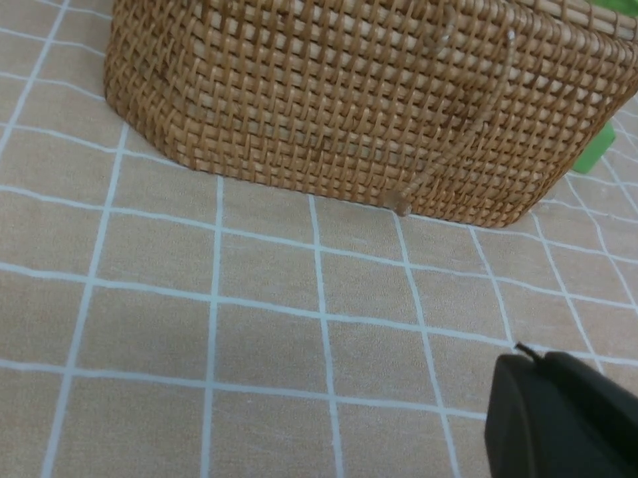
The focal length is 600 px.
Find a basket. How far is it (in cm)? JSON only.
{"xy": [377, 99], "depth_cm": 26.1}
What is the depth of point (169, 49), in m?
0.254
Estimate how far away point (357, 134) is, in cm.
27.5
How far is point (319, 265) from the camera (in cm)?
27.5
